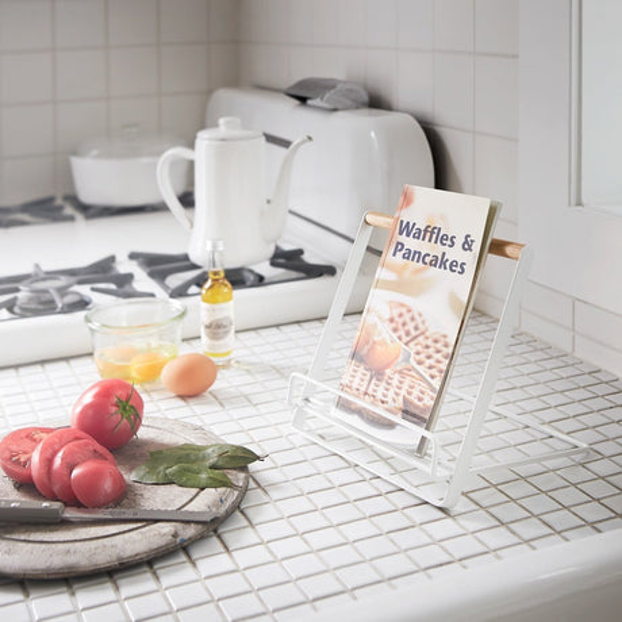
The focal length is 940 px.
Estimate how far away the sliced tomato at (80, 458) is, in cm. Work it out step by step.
Endpoints: (101, 446), (58, 499)
True span ≈ 6.7 cm
Apparent span = √((101 − 58)² + (499 − 446)²) = 68 px
Distance = focal length × true span / apparent span = 940 × 6.7 / 68 = 92.6 cm
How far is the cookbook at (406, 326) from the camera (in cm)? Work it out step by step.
Endpoints: (455, 192), (376, 431)
True span ≈ 27.3 cm
Apparent span = √((455 − 376)² + (431 − 192)²) = 252 px
Distance = focal length × true span / apparent span = 940 × 27.3 / 252 = 101.8 cm
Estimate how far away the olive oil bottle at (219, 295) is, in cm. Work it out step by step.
Endpoints: (215, 241), (219, 365)
True span ≈ 17.6 cm
Apparent span = √((219 − 215)² + (365 − 241)²) = 124 px
Distance = focal length × true span / apparent span = 940 × 17.6 / 124 = 133.4 cm
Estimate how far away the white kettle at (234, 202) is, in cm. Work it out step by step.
Endpoints: (157, 184), (290, 184)
True span ≈ 22.2 cm
Apparent span = 290 − 157 = 133 px
Distance = focal length × true span / apparent span = 940 × 22.2 / 133 = 156.9 cm
